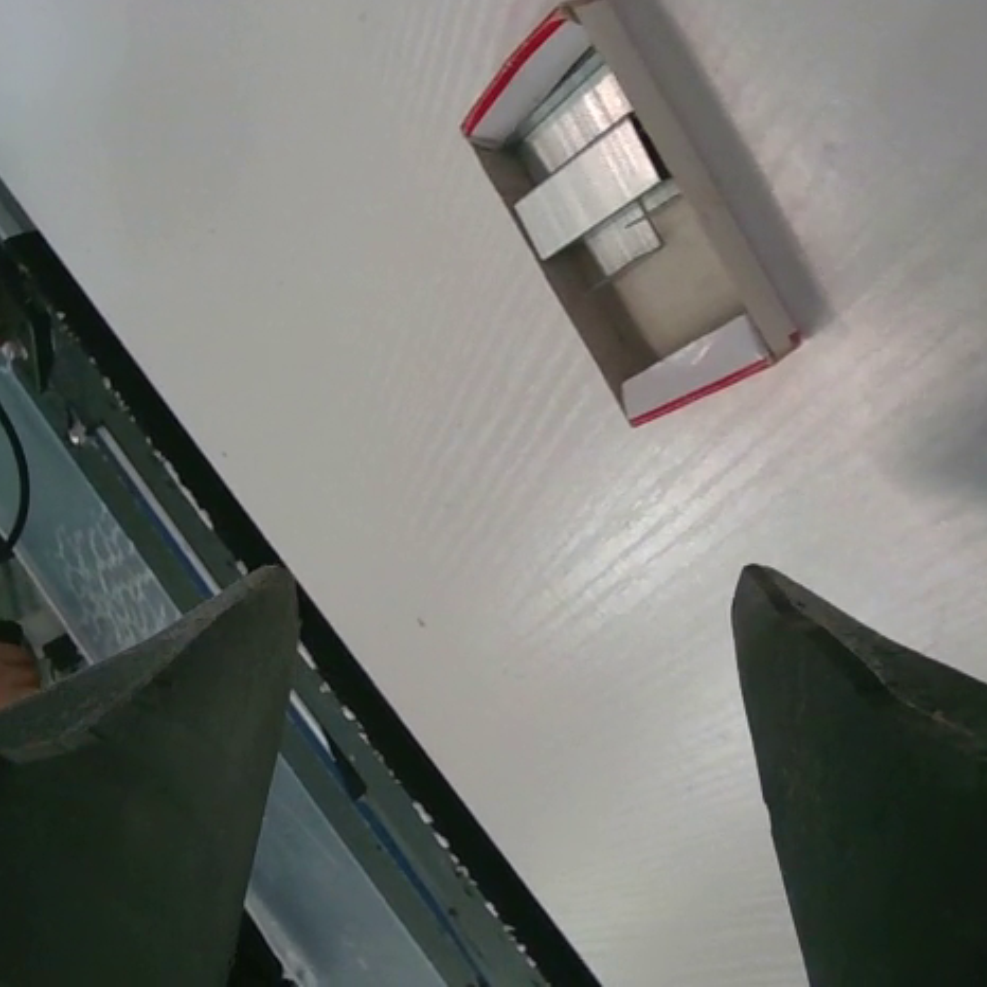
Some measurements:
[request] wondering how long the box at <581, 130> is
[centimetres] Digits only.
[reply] 6.8
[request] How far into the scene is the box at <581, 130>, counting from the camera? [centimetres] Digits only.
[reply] 16.6
